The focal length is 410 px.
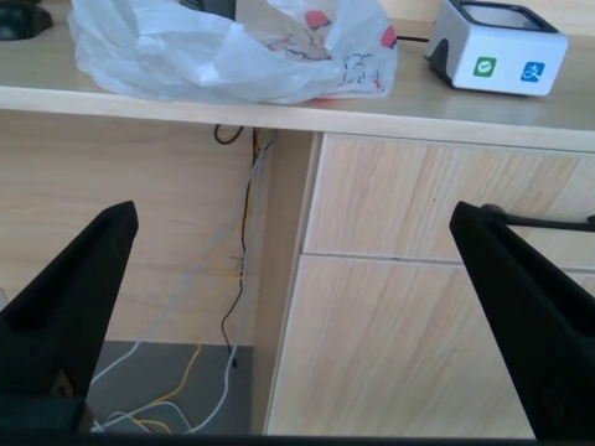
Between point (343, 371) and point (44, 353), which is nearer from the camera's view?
point (44, 353)

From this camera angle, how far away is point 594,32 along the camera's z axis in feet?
2.38

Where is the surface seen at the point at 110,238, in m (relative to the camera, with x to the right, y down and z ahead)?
(-0.050, 0.004, 0.104)

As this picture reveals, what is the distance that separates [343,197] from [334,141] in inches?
2.47

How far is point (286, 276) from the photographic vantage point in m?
0.48

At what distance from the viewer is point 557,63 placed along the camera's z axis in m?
0.39

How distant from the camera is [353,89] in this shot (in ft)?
1.16

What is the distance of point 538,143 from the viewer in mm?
370

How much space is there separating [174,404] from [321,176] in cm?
93.7

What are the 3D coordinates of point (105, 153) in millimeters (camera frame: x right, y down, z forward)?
(-405, -147, 830)

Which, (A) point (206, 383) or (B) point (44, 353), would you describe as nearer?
(B) point (44, 353)

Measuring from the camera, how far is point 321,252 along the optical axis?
1.448 feet

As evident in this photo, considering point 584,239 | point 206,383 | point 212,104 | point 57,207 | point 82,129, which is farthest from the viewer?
point 206,383

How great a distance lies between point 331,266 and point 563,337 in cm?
37.3

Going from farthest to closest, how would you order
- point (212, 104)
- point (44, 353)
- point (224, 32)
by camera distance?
point (212, 104) → point (224, 32) → point (44, 353)

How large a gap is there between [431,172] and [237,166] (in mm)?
543

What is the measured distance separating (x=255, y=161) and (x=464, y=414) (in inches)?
23.12

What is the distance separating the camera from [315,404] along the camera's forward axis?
0.60 m

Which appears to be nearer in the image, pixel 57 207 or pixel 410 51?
pixel 410 51

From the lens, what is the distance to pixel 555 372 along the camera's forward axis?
0.281 feet

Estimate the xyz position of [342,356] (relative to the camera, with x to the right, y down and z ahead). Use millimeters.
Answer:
(60, 182, 551)

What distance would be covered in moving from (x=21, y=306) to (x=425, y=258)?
1.406 ft

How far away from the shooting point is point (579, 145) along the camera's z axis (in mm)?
375
